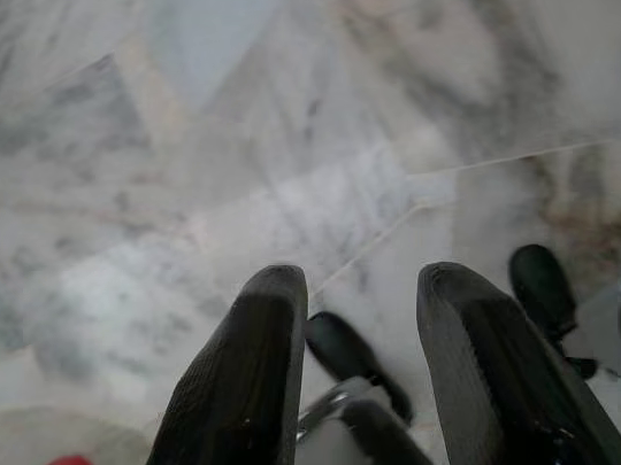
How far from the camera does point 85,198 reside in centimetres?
72.9

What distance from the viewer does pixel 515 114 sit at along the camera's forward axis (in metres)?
0.658

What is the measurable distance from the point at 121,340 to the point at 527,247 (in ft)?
1.992

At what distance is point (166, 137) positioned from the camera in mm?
717

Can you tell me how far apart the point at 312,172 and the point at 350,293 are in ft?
0.602

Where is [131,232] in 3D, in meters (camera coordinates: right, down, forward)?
(-0.268, 0.001, 0.717)

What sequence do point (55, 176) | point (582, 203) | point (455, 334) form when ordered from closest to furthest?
point (455, 334)
point (582, 203)
point (55, 176)

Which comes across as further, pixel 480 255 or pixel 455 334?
pixel 480 255

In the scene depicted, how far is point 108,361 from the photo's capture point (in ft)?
2.333

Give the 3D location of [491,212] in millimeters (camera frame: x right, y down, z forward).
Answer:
(256, -27, 655)

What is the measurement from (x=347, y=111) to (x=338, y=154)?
6.3 centimetres

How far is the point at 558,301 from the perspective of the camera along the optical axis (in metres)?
0.615

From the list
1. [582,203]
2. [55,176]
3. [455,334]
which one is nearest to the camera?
[455,334]

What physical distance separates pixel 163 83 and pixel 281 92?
0.592 ft

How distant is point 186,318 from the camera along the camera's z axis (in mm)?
700

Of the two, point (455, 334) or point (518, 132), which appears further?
point (518, 132)

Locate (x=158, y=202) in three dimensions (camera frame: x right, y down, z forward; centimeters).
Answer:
(-22.7, -4.4, 71.4)

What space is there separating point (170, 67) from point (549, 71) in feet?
1.810

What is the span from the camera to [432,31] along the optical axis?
678mm

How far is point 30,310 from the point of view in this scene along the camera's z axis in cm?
73.1

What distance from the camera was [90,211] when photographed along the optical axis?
2.385ft

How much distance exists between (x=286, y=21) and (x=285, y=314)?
709 millimetres
